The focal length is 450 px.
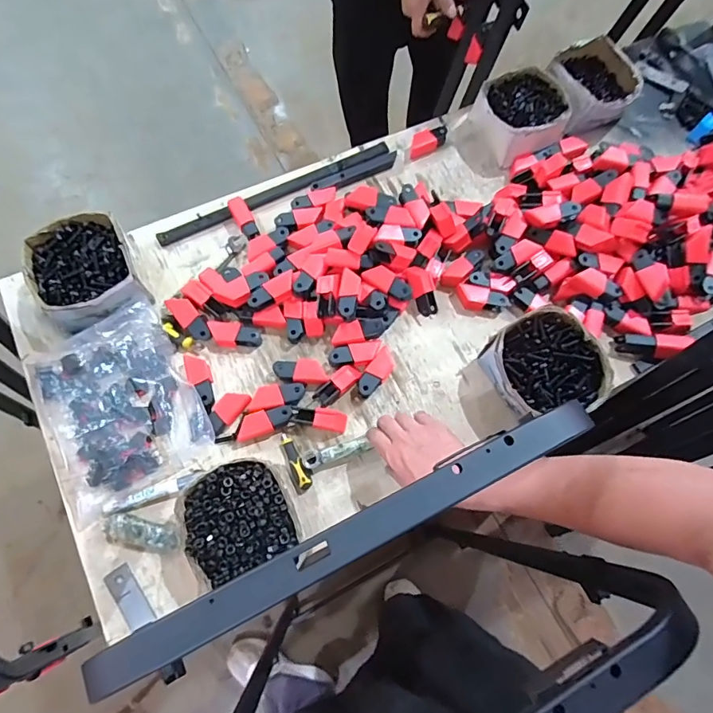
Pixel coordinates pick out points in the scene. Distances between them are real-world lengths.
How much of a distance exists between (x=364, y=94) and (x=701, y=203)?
984 millimetres

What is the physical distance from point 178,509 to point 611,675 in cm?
47.7

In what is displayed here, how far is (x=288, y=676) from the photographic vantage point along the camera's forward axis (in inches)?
42.03

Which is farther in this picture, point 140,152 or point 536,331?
point 140,152

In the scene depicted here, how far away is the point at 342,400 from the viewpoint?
2.292ft

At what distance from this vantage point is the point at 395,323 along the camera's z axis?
74.0 cm

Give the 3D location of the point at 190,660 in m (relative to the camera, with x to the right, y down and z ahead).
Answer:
(-0.443, 0.809, 1.191)

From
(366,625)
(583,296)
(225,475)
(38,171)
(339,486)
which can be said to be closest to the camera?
(225,475)

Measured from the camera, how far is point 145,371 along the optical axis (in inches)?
26.02

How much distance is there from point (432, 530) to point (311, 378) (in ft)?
2.650

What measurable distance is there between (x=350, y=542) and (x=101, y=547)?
44.8cm

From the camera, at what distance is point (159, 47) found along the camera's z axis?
189.0 cm

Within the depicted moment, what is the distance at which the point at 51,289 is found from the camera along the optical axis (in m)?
0.649

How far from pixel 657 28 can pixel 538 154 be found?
1.639 ft

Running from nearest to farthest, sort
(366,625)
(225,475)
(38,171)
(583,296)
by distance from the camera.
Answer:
(225,475) < (583,296) < (366,625) < (38,171)

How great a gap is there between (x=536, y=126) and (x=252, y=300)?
0.600m

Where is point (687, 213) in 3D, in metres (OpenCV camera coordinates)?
(0.541, -0.234, 0.734)

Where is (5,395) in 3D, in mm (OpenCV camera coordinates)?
(-657, 73, 839)

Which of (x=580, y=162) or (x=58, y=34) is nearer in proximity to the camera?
(x=580, y=162)

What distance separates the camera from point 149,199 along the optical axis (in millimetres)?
1685

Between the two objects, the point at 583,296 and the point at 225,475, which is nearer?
the point at 225,475

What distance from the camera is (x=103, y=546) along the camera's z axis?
616 mm

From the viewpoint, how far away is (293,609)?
1.248 metres
